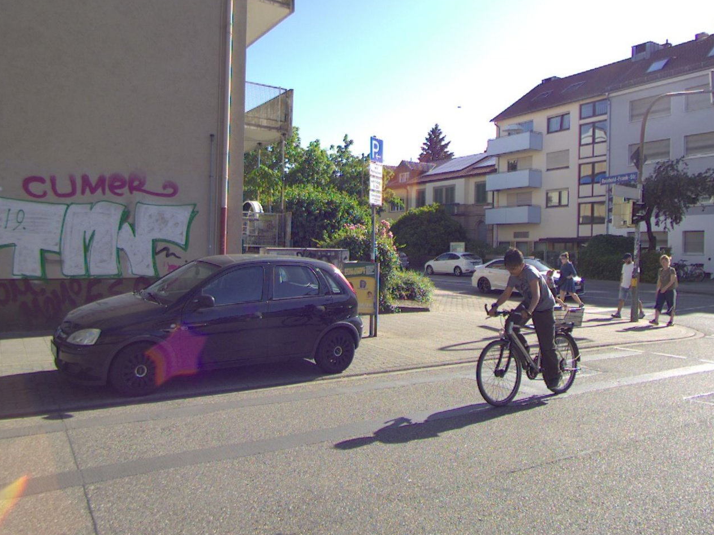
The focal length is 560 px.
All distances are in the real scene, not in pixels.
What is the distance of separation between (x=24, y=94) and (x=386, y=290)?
9.51m

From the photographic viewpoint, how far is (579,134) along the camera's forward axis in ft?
138

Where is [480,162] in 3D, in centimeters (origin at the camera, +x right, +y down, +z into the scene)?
(1099, -909, 5063)

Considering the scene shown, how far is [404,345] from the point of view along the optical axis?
348 inches

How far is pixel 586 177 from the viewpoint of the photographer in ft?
140

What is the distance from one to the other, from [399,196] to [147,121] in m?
49.7

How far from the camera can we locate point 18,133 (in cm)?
865

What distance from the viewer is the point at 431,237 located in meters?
44.3

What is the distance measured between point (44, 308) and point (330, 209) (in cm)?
681

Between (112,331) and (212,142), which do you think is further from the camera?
(212,142)

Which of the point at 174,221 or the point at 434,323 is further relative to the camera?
the point at 434,323

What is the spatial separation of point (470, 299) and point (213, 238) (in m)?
8.75

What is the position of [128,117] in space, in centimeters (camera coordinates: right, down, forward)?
(-412, -260, 963)

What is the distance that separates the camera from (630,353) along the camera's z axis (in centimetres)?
898

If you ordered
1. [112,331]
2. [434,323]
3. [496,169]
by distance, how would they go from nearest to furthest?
[112,331]
[434,323]
[496,169]

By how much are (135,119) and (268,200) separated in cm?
484

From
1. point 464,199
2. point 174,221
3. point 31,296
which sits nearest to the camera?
point 31,296

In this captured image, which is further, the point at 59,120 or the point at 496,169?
the point at 496,169

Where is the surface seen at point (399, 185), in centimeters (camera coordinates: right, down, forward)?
(435, -820, 5807)

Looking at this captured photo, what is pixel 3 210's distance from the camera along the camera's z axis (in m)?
8.60

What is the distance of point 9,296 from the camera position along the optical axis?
8.70 metres

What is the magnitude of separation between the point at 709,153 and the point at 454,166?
73.4ft

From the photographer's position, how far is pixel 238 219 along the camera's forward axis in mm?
10949
